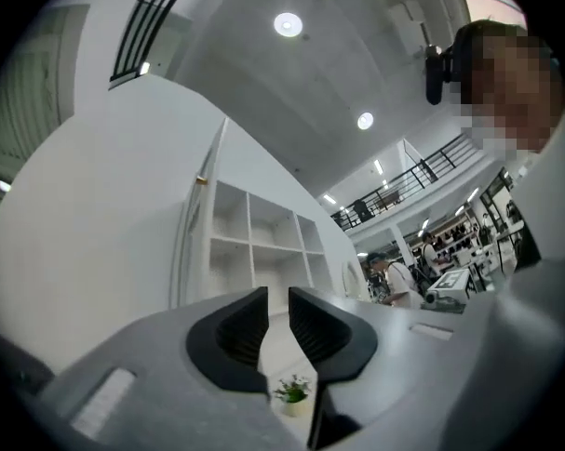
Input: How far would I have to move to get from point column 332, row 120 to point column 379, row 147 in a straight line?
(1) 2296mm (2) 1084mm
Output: 1
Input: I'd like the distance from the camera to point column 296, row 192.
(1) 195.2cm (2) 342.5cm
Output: 1
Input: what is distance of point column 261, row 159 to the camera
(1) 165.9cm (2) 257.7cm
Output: 1
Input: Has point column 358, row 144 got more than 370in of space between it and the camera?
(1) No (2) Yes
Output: 1
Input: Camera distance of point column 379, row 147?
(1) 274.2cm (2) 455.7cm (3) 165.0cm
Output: 2
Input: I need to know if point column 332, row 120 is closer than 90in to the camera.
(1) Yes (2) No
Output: 2
